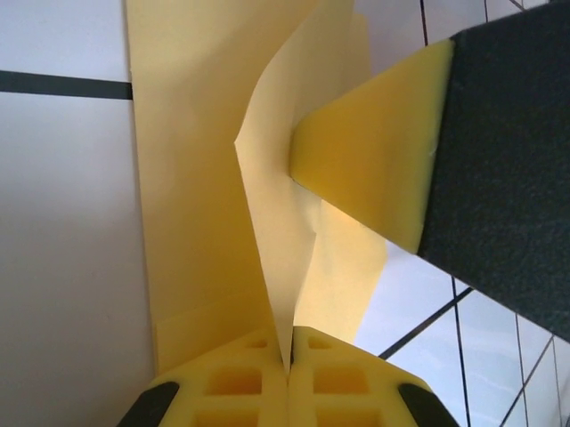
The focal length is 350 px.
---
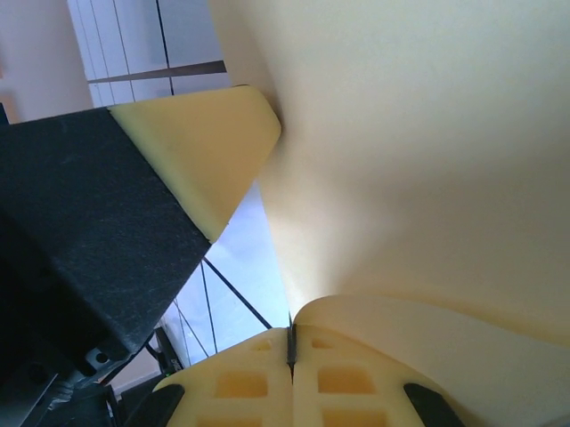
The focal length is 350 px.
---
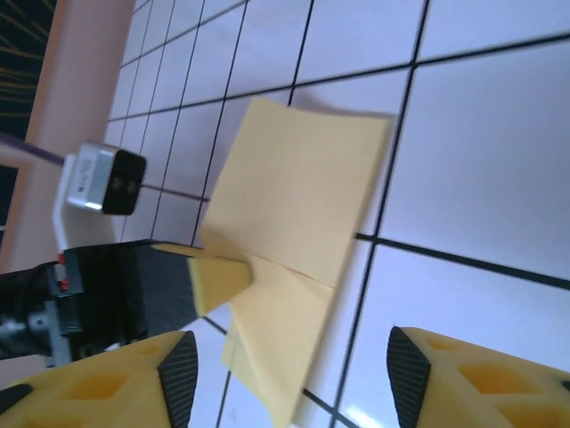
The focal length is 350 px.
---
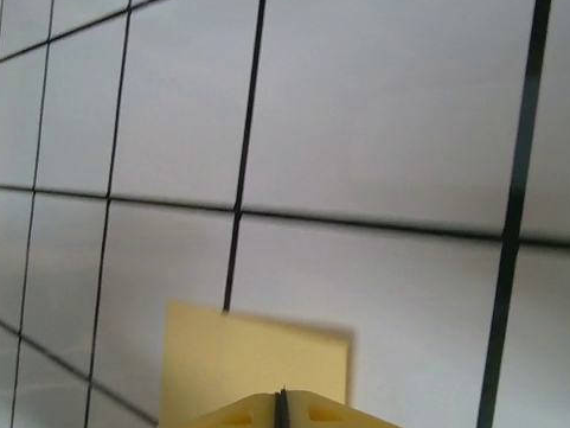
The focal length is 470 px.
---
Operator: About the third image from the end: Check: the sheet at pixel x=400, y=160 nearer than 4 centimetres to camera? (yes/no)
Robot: No
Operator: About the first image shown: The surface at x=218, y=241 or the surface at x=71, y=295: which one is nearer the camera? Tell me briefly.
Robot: The surface at x=71, y=295 is the nearer one.
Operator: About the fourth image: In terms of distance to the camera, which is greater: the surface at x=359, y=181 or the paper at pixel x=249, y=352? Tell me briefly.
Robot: The paper at pixel x=249, y=352, I'd say.
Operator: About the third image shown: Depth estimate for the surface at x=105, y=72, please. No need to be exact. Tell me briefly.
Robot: 66 centimetres, roughly.
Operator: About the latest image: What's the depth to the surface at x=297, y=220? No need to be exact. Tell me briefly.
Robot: Depth: 16 centimetres.
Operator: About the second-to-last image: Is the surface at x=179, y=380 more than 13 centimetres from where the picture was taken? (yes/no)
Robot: No
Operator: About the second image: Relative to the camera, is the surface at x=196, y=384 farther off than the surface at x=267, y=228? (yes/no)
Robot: No
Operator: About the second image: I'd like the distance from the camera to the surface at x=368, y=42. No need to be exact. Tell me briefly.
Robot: The surface at x=368, y=42 sits about 7 centimetres away.
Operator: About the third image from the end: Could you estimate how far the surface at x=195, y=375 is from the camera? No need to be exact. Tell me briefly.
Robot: I'd say 7 centimetres.
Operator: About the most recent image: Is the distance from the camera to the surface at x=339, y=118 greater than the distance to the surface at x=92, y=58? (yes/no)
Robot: No
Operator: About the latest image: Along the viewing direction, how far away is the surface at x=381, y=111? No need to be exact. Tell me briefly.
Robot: I'd say 15 centimetres.
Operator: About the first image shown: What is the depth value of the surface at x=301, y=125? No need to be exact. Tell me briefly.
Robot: Approximately 8 centimetres.
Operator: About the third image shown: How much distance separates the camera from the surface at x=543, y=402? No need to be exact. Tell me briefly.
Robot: I'd estimate 6 centimetres.
